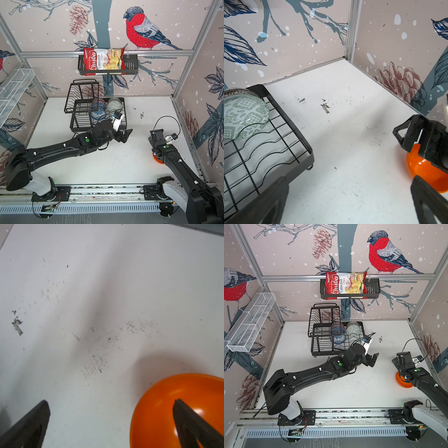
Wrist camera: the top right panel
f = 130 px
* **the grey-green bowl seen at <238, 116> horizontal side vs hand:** Left
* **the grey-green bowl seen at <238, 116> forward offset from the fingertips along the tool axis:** 24.4 cm
